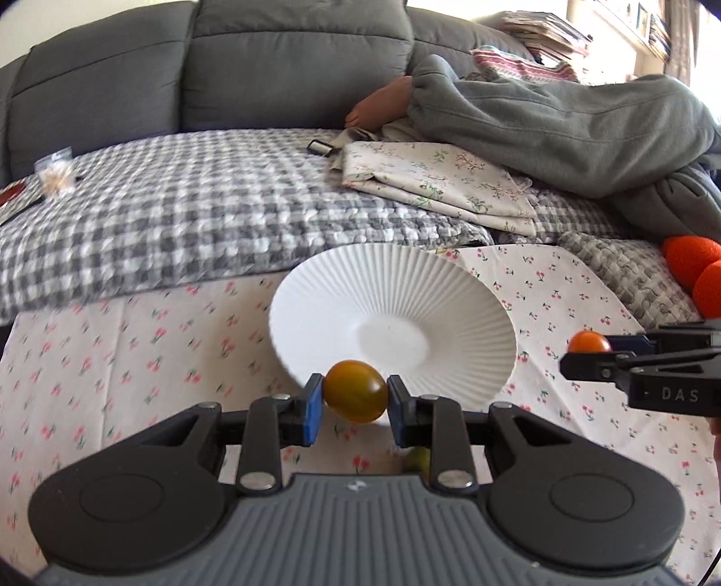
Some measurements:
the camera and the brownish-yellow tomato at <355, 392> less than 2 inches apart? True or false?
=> false
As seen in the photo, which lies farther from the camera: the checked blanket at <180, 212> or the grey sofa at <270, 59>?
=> the grey sofa
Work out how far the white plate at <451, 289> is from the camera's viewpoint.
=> about 33.7 centimeters
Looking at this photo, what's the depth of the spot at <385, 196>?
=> about 43.2 centimeters
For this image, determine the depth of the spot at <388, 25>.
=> about 66.5 centimeters
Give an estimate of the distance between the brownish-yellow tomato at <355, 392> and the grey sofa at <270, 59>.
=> about 82.3 centimeters
